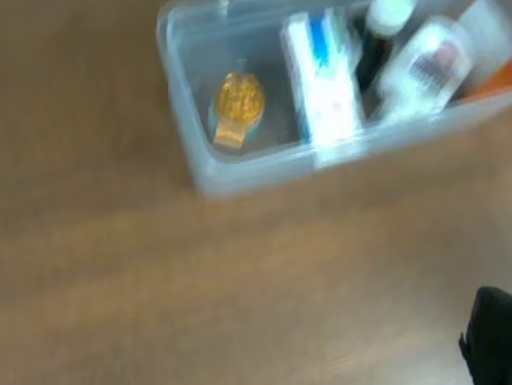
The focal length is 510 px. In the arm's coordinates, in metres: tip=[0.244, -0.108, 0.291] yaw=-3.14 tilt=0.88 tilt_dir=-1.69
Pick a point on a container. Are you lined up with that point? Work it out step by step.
Container: at (218, 27)
Spot straight below the gripper: (166, 348)
Offset right in the picture ~ 0.024 m
Offset up in the picture ~ 0.228 m
Picture right, in the arm's axes = (cos(yaw), sin(yaw)) = (cos(-3.14), sin(-3.14)) = (-1.000, -0.002)
Picture up, in the arm's axes = (-sin(yaw), cos(yaw)) = (0.002, -1.000)
Move = offset right * picture right + offset up * picture up = 0.024 * (-1.000, -0.002) + 0.228 * (0.002, -1.000) = (-0.024, -0.228) m
Target = tip + move = (0.244, -0.108) + (-0.024, -0.228) = (0.220, -0.336) m
Length of the move = sqrt((-0.024)**2 + (-0.228)**2) = 0.229 m
Lined up (within 0.02 m)? 0.229 >= 0.02, so no
